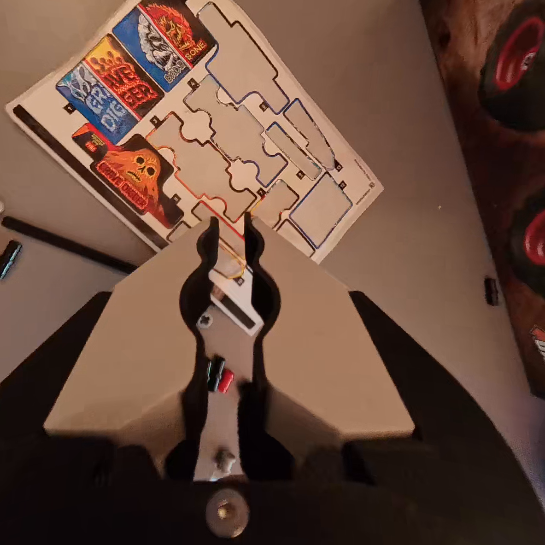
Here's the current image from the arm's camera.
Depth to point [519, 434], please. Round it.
Roughly 10 in.
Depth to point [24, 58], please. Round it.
Roughly 5 in.
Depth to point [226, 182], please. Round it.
Roughly 7 in.
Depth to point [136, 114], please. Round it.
Roughly 6 in.
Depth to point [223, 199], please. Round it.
Roughly 7 in.
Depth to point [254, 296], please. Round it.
Roughly 4 in.
